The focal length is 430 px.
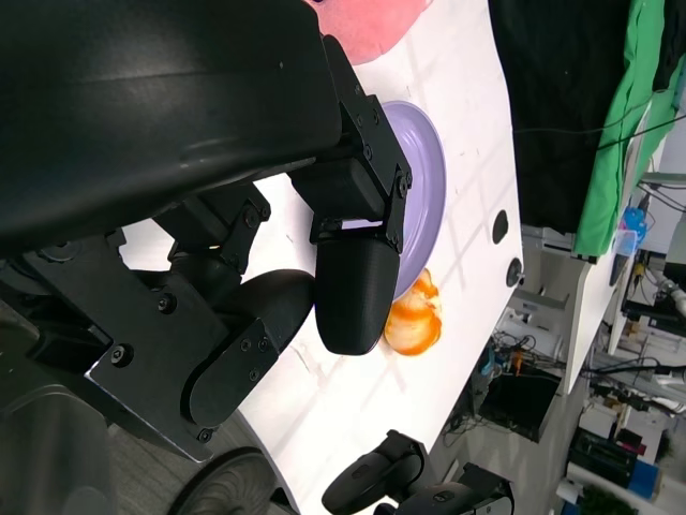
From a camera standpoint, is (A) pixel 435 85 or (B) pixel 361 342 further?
(A) pixel 435 85

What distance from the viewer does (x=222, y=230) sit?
0.394ft

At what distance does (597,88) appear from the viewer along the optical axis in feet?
2.581

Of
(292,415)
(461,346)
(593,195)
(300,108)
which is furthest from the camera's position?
(593,195)

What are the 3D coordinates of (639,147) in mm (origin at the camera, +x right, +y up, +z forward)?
(701, 266, 1015)

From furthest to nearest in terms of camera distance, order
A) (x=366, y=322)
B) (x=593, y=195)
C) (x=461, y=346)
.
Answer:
(x=593, y=195) → (x=461, y=346) → (x=366, y=322)

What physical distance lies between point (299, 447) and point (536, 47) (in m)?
0.792

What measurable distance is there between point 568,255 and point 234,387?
110.9cm

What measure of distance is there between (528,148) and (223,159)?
3.155ft

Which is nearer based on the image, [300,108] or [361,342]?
[300,108]

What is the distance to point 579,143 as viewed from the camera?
0.859 m

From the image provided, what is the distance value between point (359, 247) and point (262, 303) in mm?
33

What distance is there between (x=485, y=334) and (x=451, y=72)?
47.1 centimetres

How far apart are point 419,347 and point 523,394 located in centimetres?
226.5

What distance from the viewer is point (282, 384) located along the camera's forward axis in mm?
378

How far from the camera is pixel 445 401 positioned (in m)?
0.692

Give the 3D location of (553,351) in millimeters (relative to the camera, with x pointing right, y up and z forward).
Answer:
(1151, -528, 2377)

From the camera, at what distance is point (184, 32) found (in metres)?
0.061

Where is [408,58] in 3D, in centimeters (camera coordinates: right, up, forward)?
(5.8, 19.4, 41.2)

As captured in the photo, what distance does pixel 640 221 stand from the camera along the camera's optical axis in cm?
125.1

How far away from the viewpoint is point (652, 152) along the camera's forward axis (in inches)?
45.93

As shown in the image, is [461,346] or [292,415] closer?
[292,415]

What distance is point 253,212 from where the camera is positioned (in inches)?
5.08
